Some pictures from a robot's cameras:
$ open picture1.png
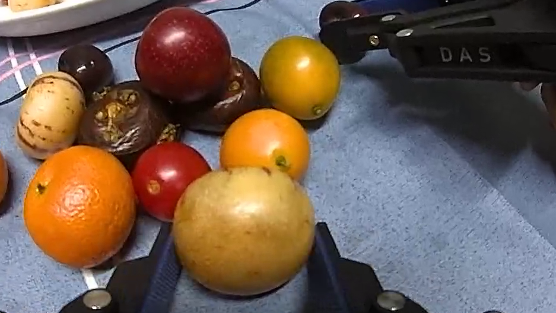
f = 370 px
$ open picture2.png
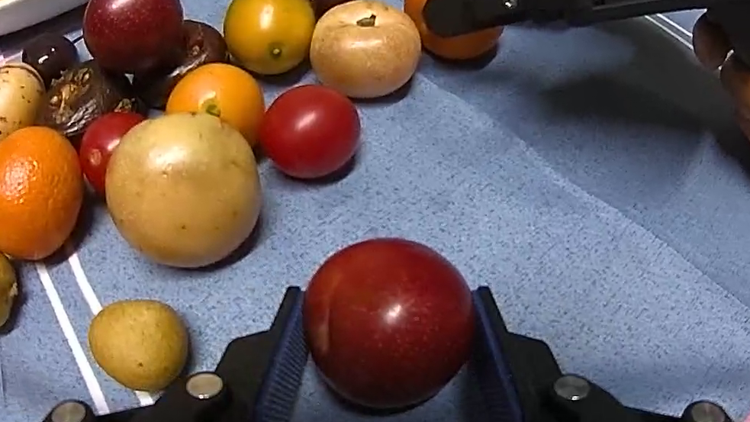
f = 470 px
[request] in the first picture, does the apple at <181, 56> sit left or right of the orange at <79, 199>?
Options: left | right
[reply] right
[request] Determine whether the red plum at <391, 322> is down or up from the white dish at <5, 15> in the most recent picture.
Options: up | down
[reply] down
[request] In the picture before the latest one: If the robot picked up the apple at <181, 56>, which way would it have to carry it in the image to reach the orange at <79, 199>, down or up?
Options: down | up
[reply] down
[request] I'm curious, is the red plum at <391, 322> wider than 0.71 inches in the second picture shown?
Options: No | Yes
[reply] Yes
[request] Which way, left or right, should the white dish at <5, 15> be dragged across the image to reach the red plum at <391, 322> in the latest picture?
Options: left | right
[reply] right
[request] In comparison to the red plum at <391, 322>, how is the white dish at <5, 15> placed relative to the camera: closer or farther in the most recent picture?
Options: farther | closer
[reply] farther
